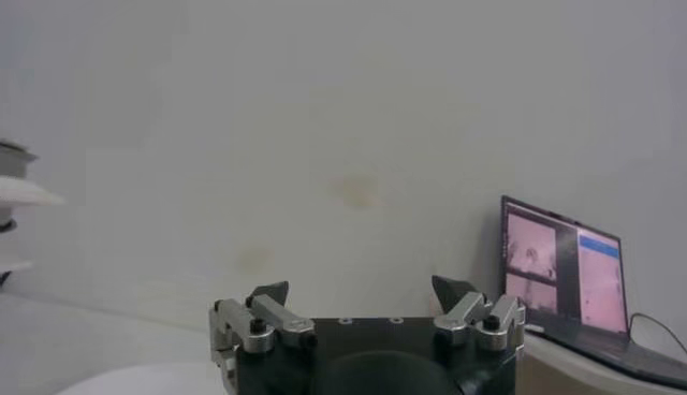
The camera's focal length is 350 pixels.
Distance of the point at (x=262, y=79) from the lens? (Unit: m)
0.674m.
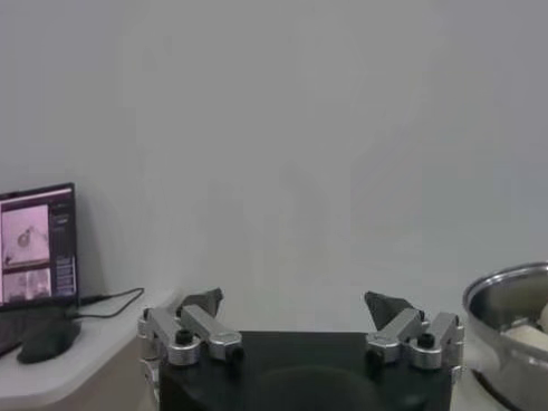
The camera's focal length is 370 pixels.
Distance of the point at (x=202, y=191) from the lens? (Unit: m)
0.730m.
